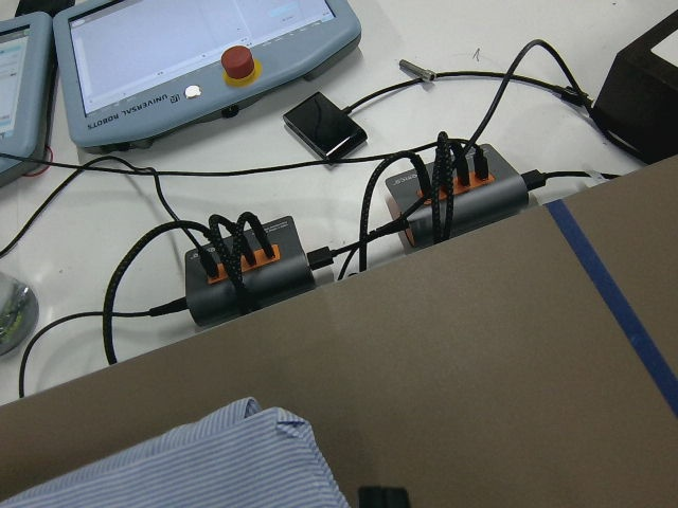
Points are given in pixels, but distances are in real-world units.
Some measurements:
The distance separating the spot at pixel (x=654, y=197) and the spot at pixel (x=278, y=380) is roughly 23.1 centimetres.
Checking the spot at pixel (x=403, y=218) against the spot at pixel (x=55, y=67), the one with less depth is the spot at pixel (x=403, y=218).
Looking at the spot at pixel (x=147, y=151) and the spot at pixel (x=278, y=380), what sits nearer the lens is the spot at pixel (x=278, y=380).
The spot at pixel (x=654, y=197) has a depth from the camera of 27.3 centimetres.
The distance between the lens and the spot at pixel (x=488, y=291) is 26.1 centimetres.
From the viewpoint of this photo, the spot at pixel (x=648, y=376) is 23.2 centimetres away.
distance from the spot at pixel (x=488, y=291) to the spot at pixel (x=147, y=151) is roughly 36.4 centimetres
